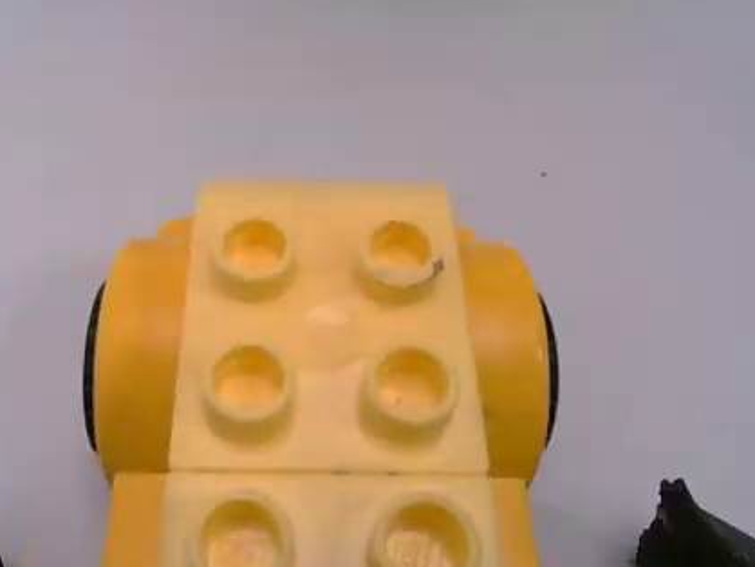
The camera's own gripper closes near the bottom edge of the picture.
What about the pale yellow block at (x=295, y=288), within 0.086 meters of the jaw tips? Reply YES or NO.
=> YES
